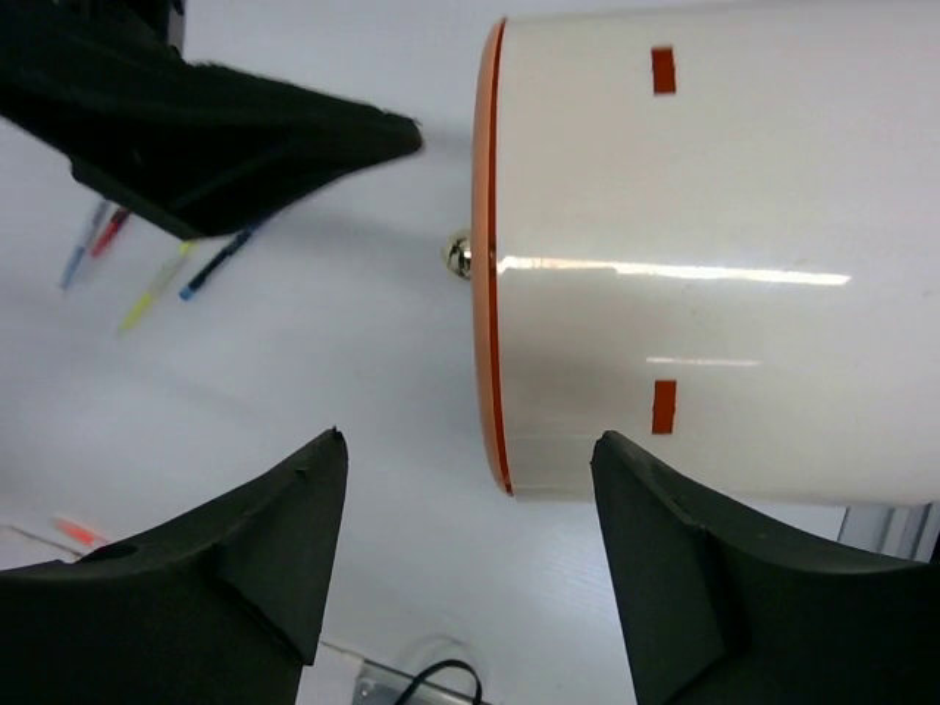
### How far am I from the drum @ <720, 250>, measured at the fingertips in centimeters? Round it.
10 cm

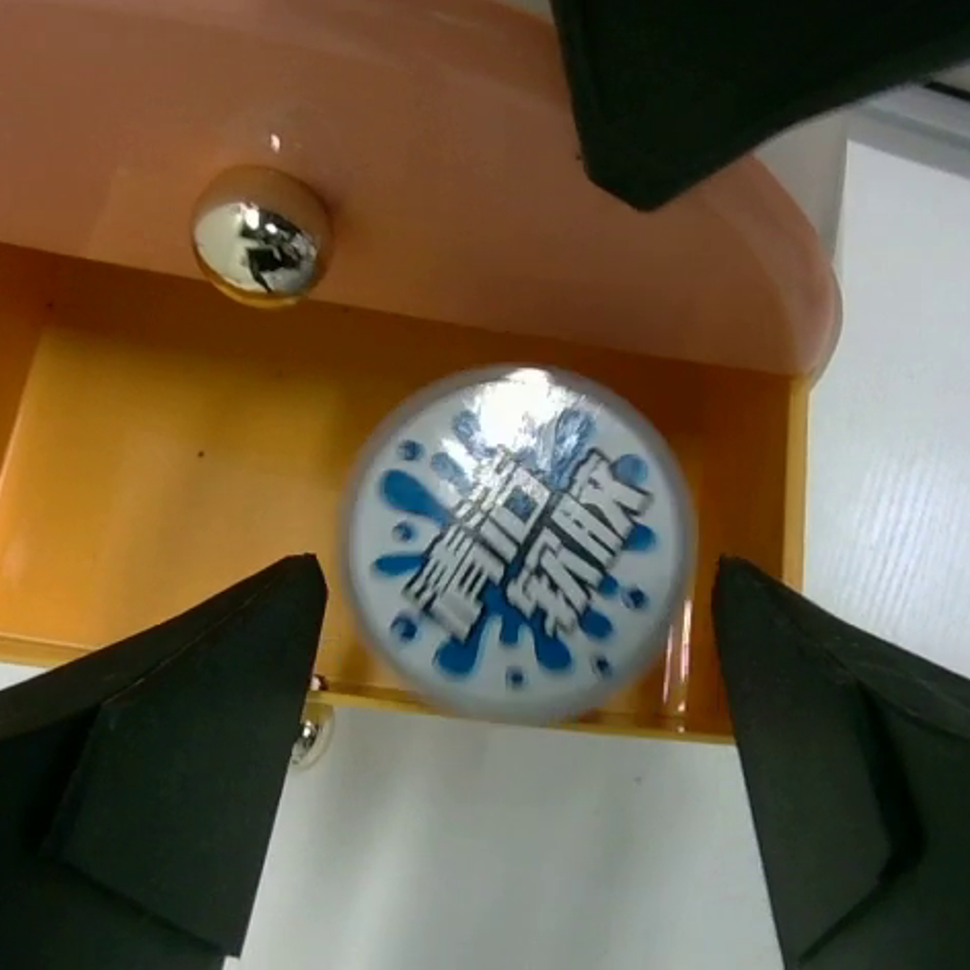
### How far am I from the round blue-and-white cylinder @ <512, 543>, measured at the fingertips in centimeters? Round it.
2 cm

